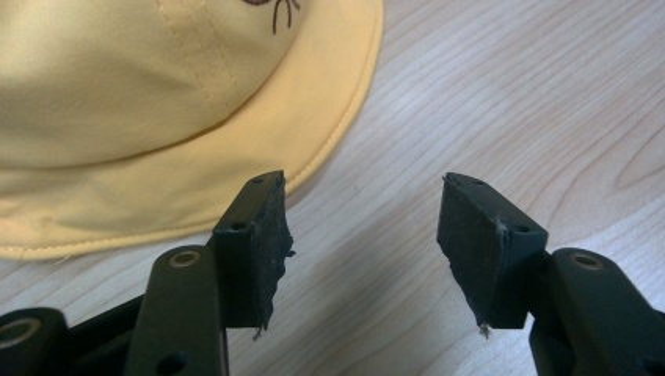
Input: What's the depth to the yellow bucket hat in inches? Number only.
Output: 4.1
